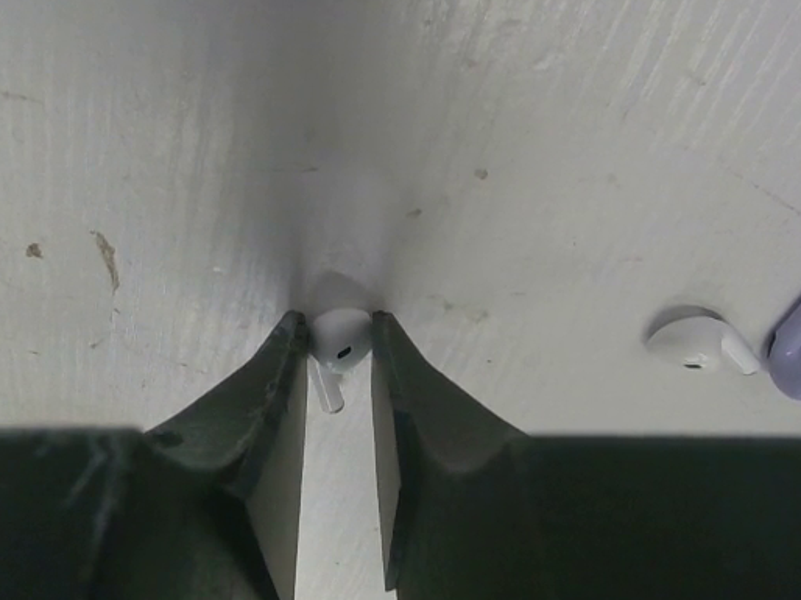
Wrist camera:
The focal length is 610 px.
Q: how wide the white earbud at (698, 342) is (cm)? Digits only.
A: 1.3
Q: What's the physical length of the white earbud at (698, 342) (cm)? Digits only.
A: 2.6
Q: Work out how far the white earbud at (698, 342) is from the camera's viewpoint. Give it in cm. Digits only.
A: 15.0
